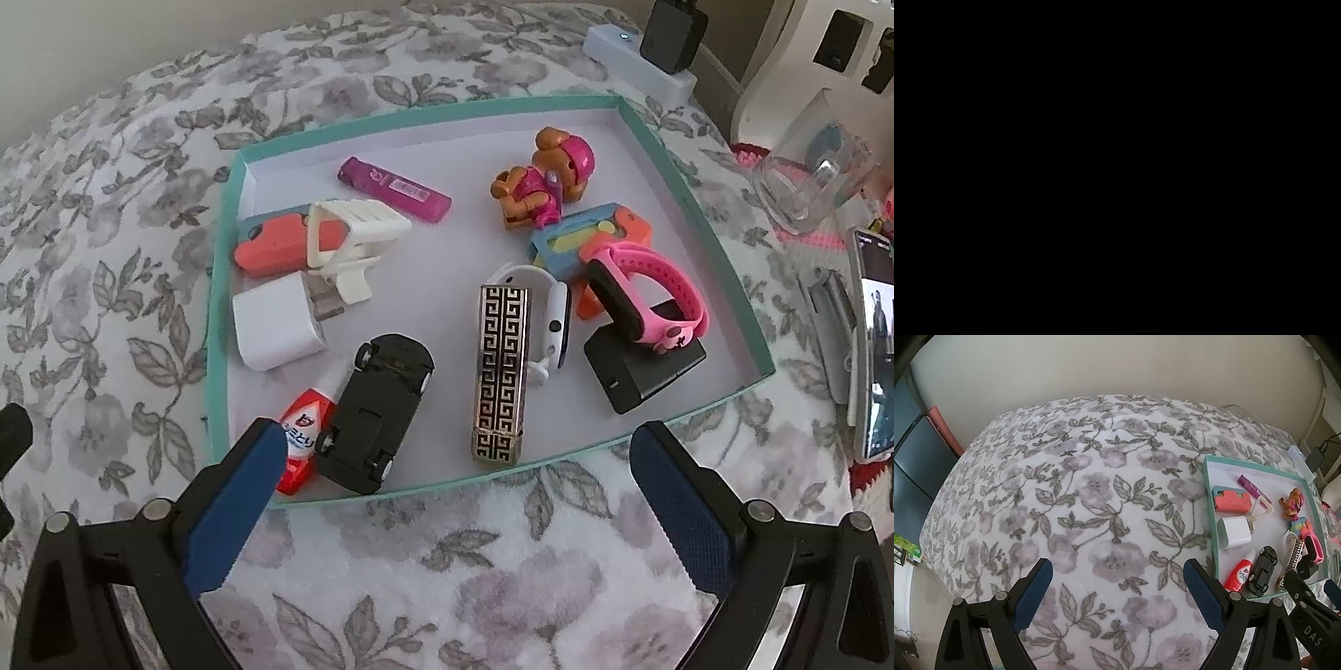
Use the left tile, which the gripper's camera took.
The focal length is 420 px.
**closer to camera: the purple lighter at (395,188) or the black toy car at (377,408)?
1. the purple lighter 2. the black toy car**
2

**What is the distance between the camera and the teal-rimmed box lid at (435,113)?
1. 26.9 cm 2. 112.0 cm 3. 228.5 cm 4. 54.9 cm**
1

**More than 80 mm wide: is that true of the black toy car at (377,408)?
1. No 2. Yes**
1

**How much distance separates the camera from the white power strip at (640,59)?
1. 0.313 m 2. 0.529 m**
1

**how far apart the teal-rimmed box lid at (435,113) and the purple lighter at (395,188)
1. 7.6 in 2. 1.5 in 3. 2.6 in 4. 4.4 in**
3

